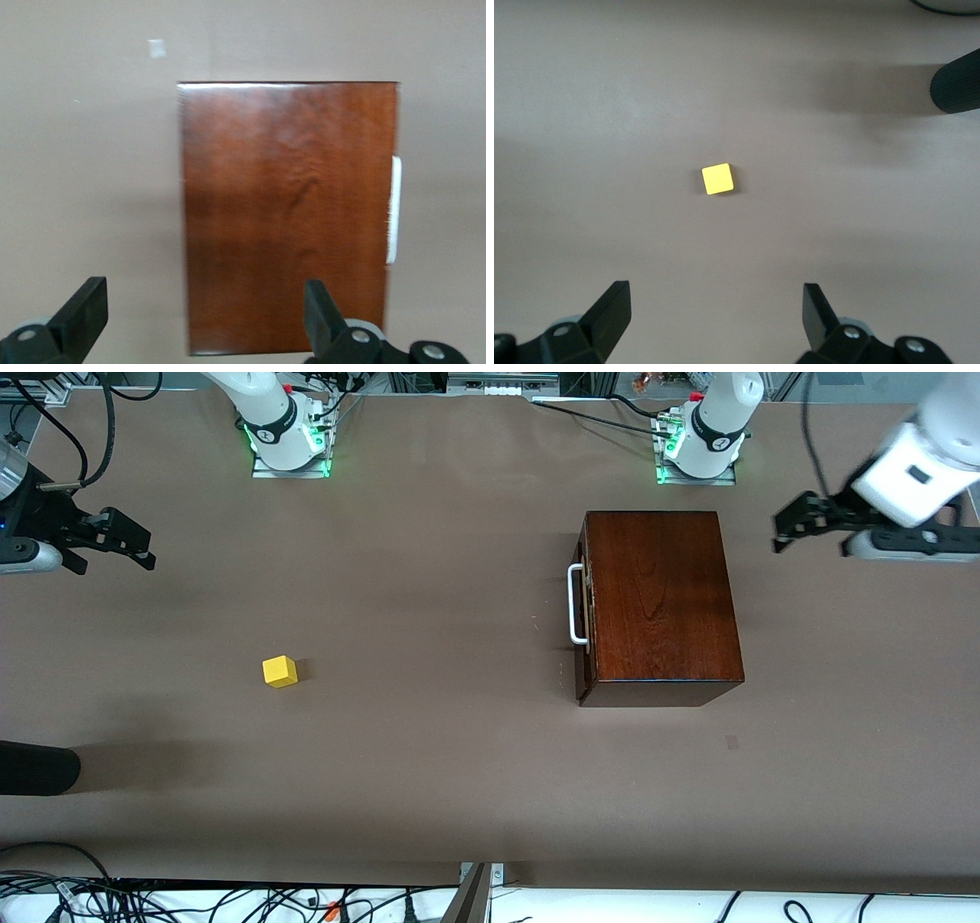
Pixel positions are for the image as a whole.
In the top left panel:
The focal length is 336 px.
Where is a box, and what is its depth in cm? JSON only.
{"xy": [289, 218], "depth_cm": 40.4}
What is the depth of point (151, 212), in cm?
60.8
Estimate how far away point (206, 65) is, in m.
0.58
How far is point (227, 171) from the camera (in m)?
0.39
